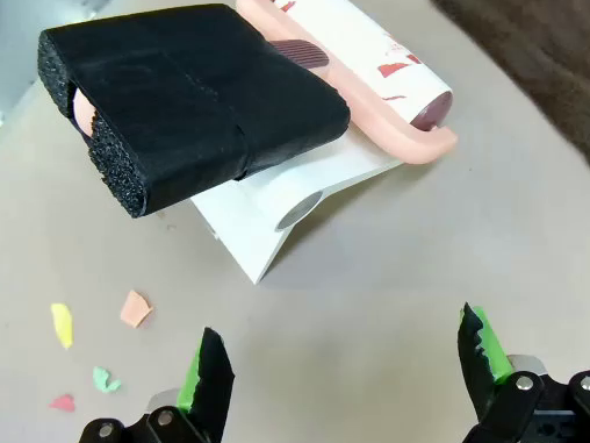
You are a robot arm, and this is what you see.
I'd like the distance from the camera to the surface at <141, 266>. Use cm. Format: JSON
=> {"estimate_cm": 26.4}
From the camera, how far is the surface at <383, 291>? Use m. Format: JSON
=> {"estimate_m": 0.231}
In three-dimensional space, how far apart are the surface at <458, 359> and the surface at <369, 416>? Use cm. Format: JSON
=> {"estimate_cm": 6.1}
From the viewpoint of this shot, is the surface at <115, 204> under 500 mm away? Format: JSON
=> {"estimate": true}
